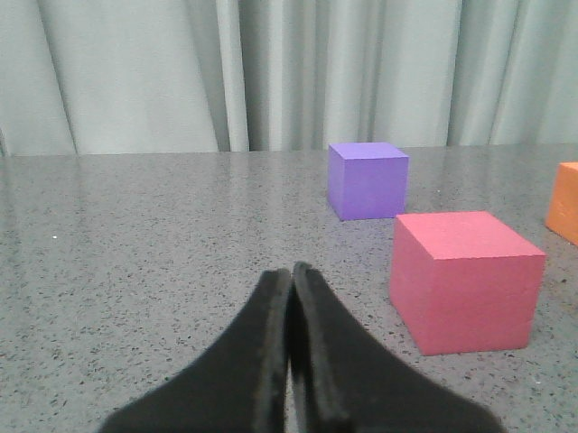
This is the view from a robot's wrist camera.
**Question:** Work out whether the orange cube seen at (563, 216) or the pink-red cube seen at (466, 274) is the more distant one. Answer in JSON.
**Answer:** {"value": "orange cube"}

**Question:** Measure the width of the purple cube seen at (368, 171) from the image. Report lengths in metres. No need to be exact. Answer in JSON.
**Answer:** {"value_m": 0.08}

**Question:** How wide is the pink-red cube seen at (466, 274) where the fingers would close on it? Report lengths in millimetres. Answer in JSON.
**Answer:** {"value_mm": 85}

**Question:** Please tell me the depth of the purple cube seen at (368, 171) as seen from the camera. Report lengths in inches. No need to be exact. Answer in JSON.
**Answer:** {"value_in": 16}

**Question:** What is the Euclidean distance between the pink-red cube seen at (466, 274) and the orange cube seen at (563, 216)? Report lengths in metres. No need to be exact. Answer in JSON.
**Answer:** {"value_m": 0.21}

